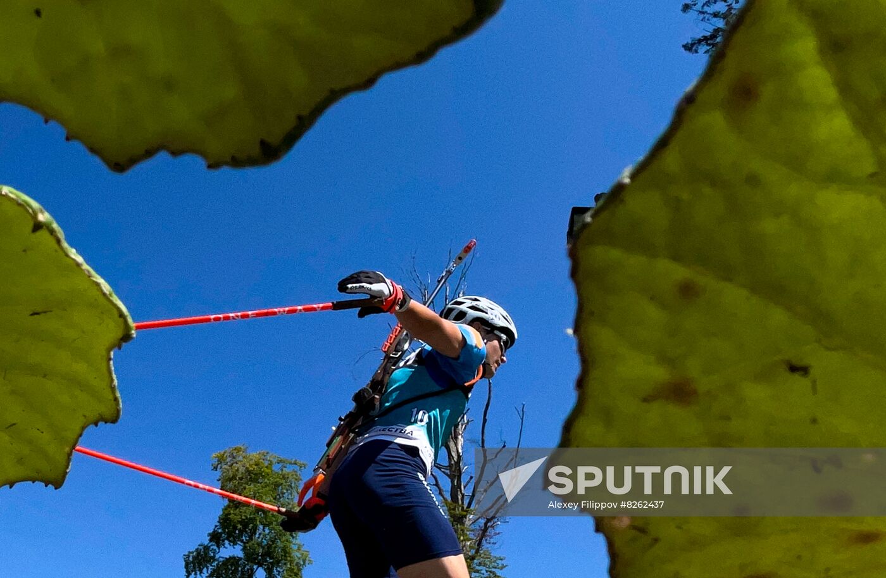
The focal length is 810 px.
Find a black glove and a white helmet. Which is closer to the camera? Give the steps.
Black glove: pixel (376, 291), depth ≈ 219.4 cm
White helmet: pixel (481, 314), depth ≈ 277.2 cm
Depths: 219.4 < 277.2
Closer to the camera: black glove
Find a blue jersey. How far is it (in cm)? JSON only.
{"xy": [428, 409], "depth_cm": 225.4}
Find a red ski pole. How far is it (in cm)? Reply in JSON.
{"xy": [259, 313], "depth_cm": 230.7}
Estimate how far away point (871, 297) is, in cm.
76.0
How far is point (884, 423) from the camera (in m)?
0.78
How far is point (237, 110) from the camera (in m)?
0.80
